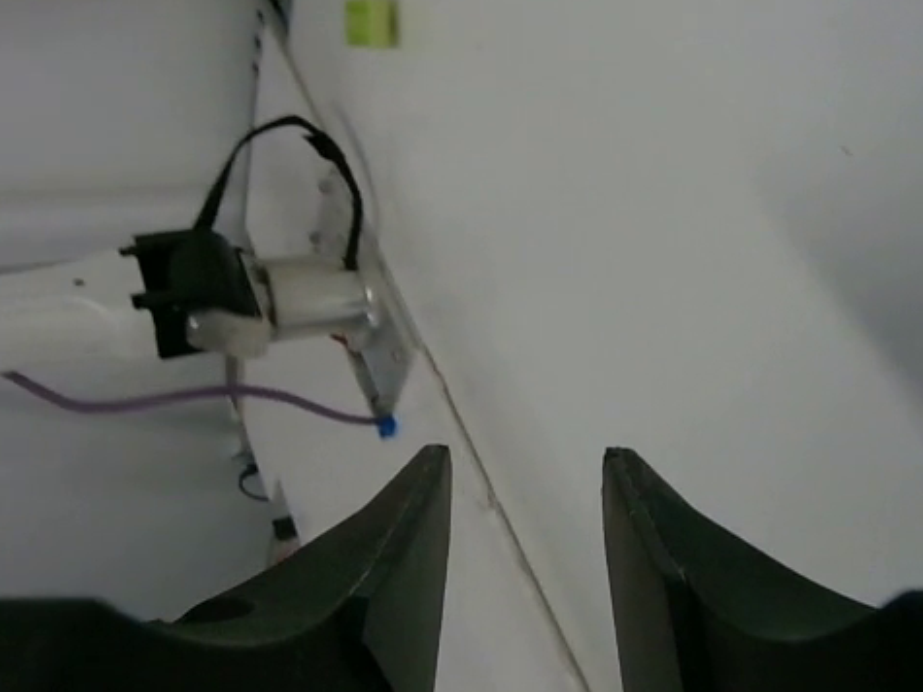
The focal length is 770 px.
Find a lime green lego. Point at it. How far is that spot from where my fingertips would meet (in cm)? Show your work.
Where the fingertips would meet: pixel (526, 461), depth ≈ 14.9 cm
Lime green lego: pixel (368, 14), depth ≈ 48.8 cm
Ahead = object depth − fingertip depth = 48.8 − 14.9 = 33.9 cm
Right of the fingertips ≈ -10.8 cm
Down from the fingertips ≈ -23.7 cm
Distance = √(ahead² + right² + down²) = √(33.9² + (-10.8)² + (-23.7)²) = 42.7 cm
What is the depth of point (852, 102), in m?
0.238
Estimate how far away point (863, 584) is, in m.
0.263
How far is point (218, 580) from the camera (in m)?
1.533
